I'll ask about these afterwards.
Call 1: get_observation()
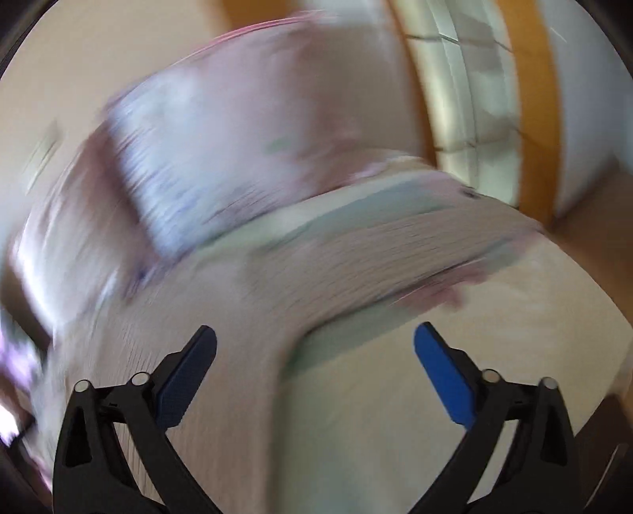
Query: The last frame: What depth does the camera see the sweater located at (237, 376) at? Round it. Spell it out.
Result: Nineteen centimetres.
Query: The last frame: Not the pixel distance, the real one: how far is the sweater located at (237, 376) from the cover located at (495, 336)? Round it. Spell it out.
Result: Twenty-one centimetres.
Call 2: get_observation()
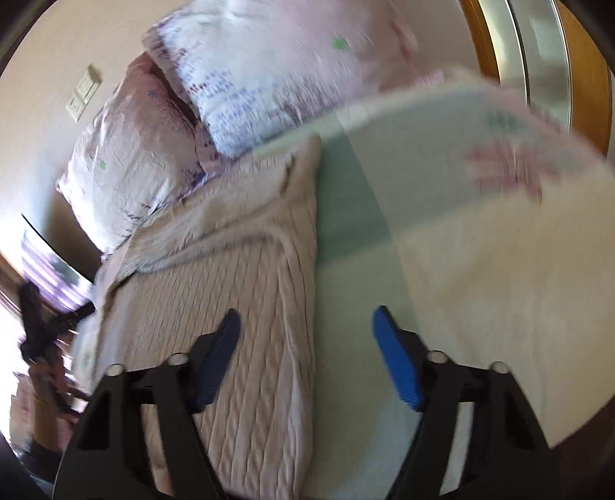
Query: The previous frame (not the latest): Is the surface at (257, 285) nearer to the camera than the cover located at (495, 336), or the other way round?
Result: The cover located at (495, 336).
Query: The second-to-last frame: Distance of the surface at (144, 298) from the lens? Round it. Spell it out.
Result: Thirty-six centimetres.
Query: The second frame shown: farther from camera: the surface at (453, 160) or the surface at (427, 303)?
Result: The surface at (453, 160).
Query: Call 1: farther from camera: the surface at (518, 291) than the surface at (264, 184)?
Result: No.
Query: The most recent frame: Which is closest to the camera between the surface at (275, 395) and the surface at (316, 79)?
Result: The surface at (275, 395).
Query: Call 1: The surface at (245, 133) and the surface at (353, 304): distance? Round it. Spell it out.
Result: Thirty-one centimetres.
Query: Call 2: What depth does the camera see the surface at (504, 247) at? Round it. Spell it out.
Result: Twelve centimetres.
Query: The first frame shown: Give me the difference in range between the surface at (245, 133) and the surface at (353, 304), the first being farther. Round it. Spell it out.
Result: Thirteen centimetres.
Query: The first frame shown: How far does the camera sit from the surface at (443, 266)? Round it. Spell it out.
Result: Twenty-one centimetres.
